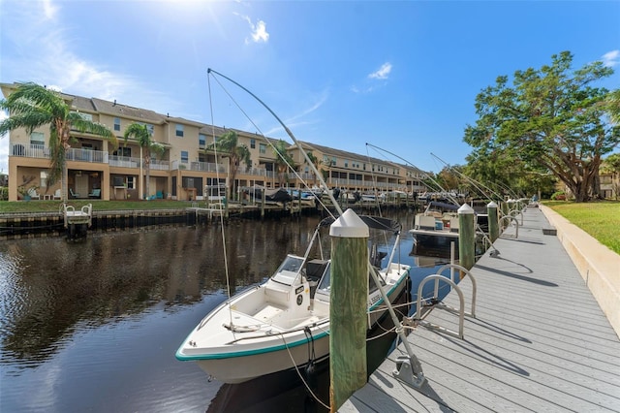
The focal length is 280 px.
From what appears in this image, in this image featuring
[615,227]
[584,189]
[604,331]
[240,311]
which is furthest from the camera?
[584,189]

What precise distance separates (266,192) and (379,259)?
25.4m

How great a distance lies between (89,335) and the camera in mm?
6324

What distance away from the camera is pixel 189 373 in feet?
16.8

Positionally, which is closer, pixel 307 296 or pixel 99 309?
pixel 307 296

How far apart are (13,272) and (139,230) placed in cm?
1108

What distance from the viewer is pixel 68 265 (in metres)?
11.6

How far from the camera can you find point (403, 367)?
9.84 feet

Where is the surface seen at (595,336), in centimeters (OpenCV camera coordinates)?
(381, 174, 379)

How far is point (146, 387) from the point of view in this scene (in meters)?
4.73

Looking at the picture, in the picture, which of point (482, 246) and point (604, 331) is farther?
point (482, 246)

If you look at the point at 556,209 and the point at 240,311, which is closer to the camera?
the point at 240,311

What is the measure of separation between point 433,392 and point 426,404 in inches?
7.6

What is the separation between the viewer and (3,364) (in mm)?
5258

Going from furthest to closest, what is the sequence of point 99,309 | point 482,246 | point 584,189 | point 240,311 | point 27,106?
point 584,189, point 27,106, point 482,246, point 99,309, point 240,311

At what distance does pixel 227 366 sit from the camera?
4.07 metres

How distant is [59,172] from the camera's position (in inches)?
883

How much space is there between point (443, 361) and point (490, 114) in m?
36.0

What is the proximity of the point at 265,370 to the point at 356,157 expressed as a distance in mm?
62015

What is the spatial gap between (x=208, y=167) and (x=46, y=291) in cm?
2734

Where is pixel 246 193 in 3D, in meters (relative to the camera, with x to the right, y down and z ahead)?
(-8.41, -1.73, 37.62)

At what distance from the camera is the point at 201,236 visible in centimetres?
2025

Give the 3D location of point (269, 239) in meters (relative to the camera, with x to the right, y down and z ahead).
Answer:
(-2.78, 2.31, 19.59)
